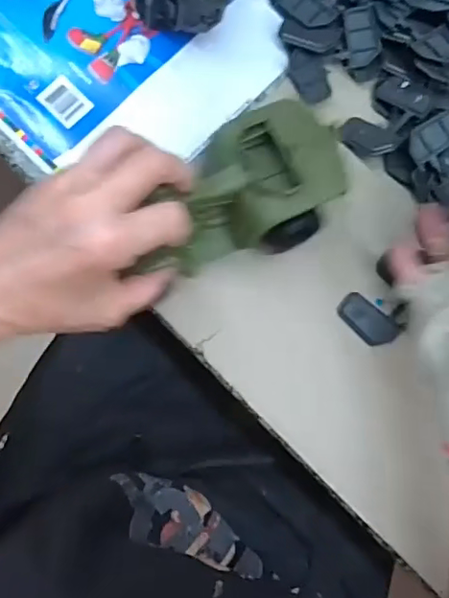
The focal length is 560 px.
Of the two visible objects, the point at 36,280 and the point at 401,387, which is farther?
the point at 401,387

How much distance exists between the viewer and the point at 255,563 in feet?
1.36

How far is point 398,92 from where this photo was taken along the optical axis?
436mm

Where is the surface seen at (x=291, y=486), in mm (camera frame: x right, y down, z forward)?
(55, 161, 503)

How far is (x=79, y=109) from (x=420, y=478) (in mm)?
366

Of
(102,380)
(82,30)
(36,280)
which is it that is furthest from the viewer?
(102,380)

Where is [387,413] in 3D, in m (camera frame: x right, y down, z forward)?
(0.119, 0.085, 0.439)

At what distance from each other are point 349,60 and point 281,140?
0.434ft

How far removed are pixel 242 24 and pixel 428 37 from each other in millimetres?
137

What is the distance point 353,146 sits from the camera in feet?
1.43

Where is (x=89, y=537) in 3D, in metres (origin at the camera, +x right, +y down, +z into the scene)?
(-0.077, 0.133, 0.317)

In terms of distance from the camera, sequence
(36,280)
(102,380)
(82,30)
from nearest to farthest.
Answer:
(36,280) < (82,30) < (102,380)

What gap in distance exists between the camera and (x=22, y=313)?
0.27 meters

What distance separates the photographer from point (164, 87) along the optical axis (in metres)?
0.42

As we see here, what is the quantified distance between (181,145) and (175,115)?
0.94 inches

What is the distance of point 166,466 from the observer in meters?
0.48

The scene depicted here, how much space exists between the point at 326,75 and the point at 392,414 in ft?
0.86

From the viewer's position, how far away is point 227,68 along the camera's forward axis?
0.43m

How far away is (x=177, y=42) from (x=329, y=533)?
16.68 inches

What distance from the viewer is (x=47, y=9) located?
406mm

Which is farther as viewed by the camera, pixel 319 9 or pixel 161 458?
pixel 161 458

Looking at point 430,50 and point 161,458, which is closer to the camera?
point 430,50

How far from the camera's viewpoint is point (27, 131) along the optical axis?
1.313 ft
